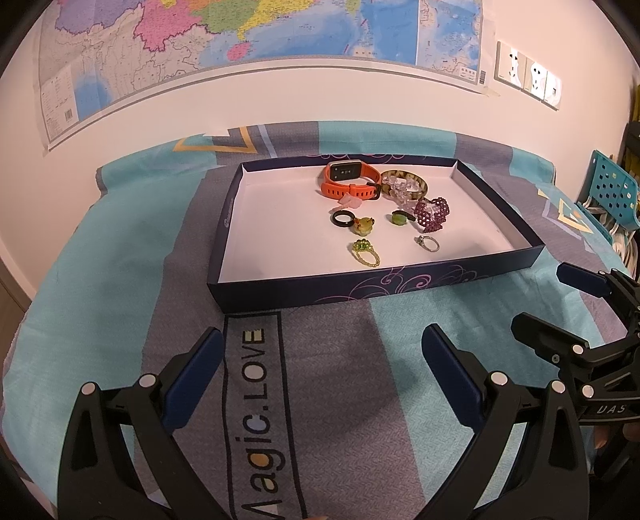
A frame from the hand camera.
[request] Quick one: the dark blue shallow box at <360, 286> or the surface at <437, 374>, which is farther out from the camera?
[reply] the dark blue shallow box at <360, 286>
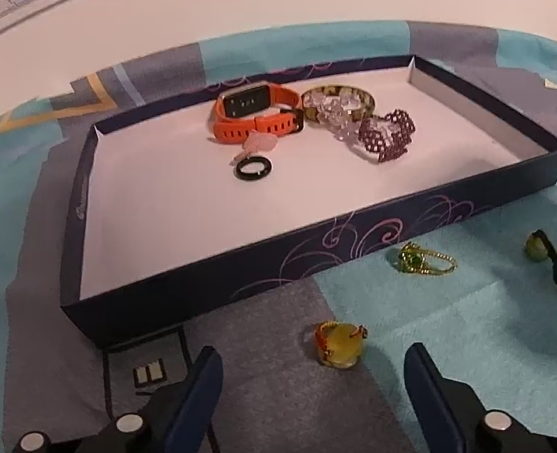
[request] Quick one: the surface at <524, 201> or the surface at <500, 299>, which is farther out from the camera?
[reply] the surface at <524, 201>
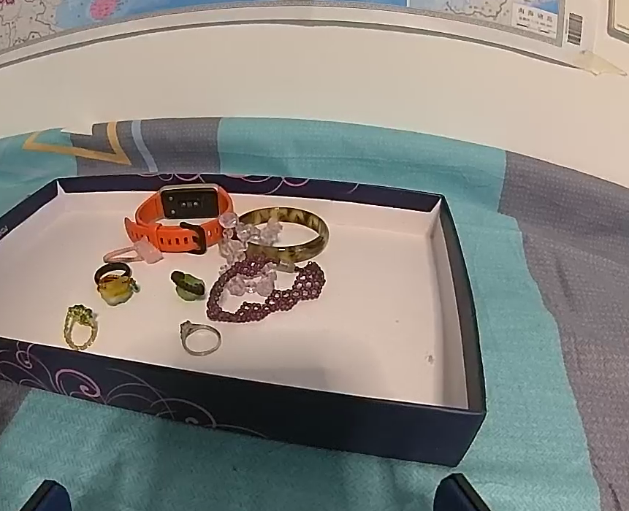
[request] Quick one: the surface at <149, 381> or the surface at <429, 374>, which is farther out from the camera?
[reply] the surface at <429, 374>
